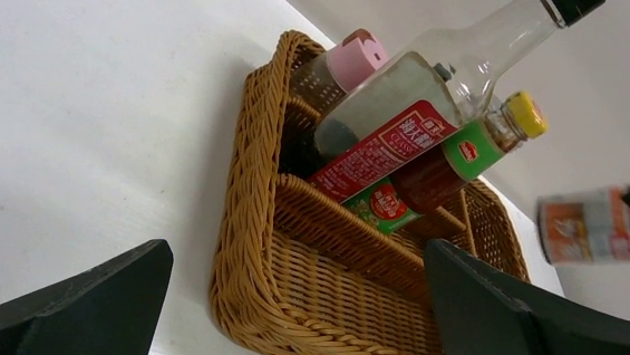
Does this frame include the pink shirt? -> no
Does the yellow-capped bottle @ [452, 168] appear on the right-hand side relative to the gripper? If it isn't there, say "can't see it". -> yes
